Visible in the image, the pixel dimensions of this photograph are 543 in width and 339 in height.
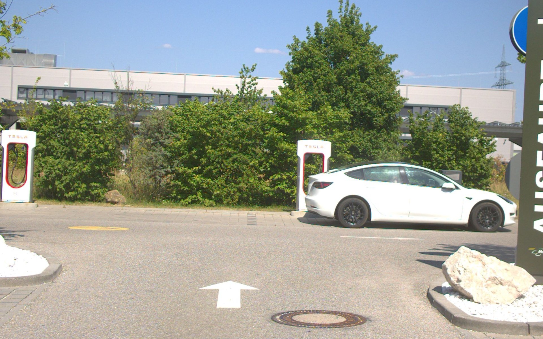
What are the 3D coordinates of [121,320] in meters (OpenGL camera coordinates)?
(-1.22, -1.26, -7.98)

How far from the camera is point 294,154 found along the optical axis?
25.3m

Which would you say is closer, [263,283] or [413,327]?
[413,327]

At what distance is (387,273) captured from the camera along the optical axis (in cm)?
1098

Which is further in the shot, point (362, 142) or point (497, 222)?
point (362, 142)

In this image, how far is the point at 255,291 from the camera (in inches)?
372

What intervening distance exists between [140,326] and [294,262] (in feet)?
14.4

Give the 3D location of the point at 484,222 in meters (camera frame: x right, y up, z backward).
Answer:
(4.56, -1.18, -20.57)

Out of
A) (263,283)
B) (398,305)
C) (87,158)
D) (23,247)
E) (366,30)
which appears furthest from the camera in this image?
(366,30)

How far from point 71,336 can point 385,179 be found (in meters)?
14.0

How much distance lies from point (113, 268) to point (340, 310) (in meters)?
3.26

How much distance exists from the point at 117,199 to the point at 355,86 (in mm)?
7801

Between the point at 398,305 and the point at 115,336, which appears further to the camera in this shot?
the point at 398,305

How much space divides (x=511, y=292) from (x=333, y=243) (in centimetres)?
670

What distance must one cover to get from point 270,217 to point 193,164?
3.70m

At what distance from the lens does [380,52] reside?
28.3m

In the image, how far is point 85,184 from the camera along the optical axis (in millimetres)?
24933

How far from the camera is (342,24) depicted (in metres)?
28.5

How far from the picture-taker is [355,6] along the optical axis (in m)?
28.6

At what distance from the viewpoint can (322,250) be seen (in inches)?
531

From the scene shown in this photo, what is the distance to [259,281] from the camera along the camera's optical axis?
33.2 feet

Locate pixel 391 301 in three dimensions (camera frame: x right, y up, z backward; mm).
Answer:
(1131, -1250, -8990)

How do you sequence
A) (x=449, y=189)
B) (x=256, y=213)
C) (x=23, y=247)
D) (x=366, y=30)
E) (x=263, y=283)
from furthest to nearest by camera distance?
(x=366, y=30)
(x=256, y=213)
(x=449, y=189)
(x=23, y=247)
(x=263, y=283)
